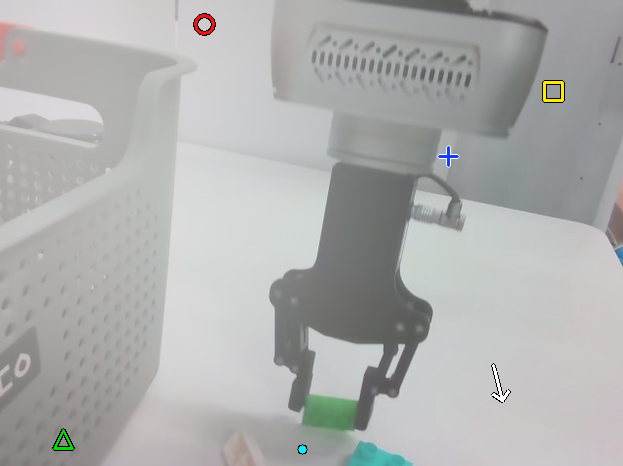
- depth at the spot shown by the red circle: 80 cm.
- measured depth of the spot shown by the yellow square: 77 cm.
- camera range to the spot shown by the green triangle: 25 cm.
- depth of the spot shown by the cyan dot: 33 cm.
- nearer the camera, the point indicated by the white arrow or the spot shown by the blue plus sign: The point indicated by the white arrow.
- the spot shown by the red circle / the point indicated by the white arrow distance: 62 cm.
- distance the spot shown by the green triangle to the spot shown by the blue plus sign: 66 cm.
